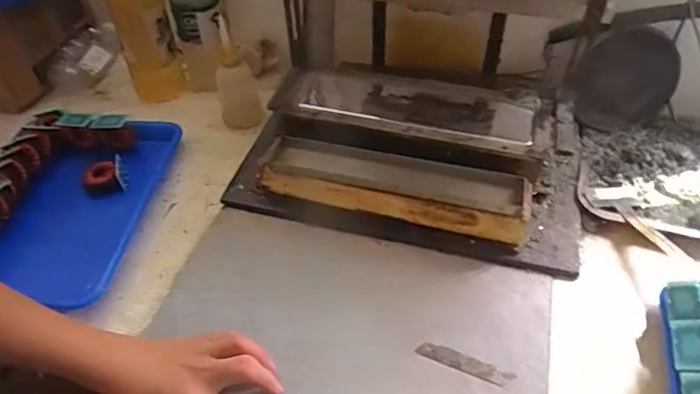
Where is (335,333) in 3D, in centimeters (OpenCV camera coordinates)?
(-1.6, 14.9, 56.5)

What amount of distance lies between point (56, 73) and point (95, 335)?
58.5cm

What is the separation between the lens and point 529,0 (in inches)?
26.06

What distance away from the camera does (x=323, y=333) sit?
56.7 cm

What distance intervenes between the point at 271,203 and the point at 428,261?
21.8cm

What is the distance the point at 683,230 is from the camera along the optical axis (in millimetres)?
620

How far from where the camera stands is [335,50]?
0.820 metres

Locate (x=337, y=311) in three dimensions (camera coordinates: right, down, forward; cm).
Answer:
(-1.4, 12.9, 58.6)

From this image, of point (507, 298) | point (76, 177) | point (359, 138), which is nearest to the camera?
point (507, 298)

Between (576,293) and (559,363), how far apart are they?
97mm

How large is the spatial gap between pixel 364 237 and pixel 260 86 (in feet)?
1.430

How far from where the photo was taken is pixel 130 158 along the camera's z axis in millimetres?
773

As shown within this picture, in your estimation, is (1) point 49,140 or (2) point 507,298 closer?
(2) point 507,298

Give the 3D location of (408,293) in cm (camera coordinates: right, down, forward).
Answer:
(6.6, 11.0, 58.9)

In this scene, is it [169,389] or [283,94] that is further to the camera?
[283,94]

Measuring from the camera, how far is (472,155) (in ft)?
2.096

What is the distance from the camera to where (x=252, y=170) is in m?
0.712

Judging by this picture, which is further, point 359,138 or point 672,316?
point 359,138

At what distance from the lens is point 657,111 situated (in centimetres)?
77.2

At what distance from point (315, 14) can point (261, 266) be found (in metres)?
0.364

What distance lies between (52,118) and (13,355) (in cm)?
45.4

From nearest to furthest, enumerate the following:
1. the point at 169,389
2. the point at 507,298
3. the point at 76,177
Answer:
the point at 169,389 → the point at 507,298 → the point at 76,177

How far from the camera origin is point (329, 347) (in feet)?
1.814
